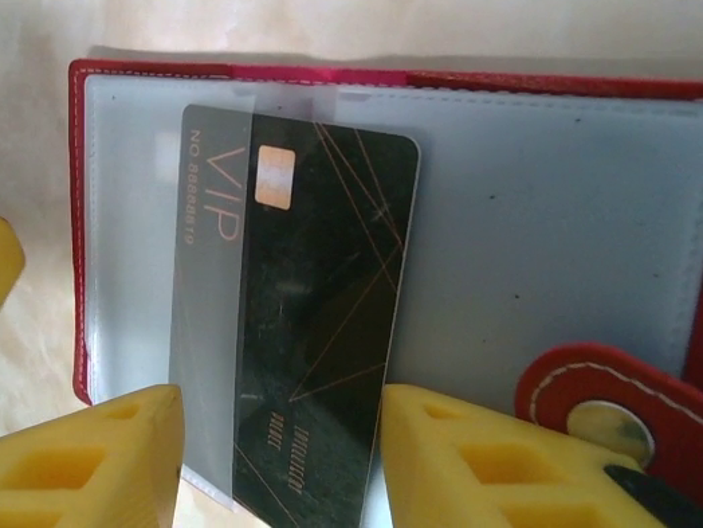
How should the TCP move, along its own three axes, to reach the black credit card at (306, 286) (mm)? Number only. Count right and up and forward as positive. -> 5, 14, 18
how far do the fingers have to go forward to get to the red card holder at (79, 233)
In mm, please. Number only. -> 71
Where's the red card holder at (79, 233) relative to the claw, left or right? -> left
